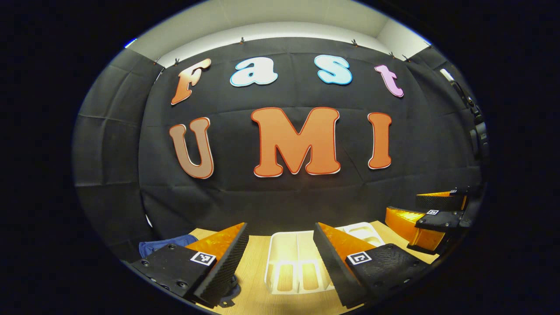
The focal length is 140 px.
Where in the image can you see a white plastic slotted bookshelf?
(290,262)

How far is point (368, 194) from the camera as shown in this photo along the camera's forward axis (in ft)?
1.843

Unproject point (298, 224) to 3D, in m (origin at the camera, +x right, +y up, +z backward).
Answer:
(0.099, -0.357, -0.620)

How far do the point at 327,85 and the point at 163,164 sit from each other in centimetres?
96.4

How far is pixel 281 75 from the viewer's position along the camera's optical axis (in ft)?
1.658

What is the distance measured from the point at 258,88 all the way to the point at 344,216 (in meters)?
0.791

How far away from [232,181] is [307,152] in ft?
1.170

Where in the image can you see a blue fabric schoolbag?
(163, 243)

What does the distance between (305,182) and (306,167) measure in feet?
0.250

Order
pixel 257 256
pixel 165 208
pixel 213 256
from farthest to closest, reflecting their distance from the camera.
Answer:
1. pixel 165 208
2. pixel 257 256
3. pixel 213 256

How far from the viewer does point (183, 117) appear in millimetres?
558

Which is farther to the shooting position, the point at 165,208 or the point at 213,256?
the point at 165,208

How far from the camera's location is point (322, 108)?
506 mm

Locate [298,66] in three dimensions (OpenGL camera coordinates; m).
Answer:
(0.092, 0.498, -0.499)

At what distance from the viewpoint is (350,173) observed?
54.5 centimetres

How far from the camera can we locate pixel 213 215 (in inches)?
25.78

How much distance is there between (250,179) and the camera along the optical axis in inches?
22.98

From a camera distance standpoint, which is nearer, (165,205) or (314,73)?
(314,73)

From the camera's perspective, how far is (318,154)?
536 mm
